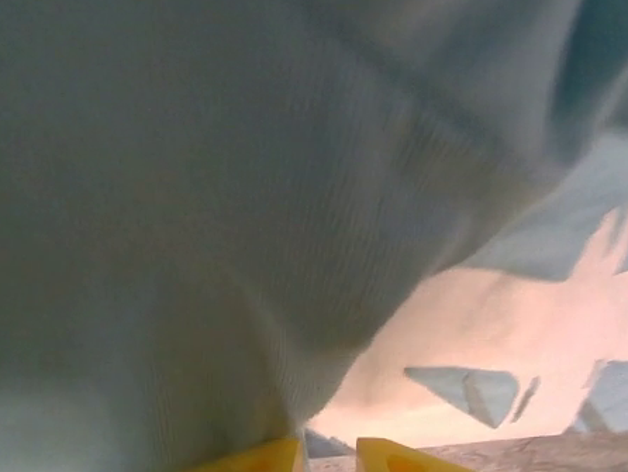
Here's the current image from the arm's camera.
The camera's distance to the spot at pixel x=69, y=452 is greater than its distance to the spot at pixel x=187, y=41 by 2.4 cm.
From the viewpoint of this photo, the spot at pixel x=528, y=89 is 6.7 cm away.
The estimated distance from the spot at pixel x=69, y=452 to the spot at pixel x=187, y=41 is 5.9 cm.
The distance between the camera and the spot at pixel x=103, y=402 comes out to 7.1 cm.
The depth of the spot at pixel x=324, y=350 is 7.8 cm.
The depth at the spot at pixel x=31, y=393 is 6.7 cm.
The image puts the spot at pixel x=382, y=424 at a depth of 10.1 cm.
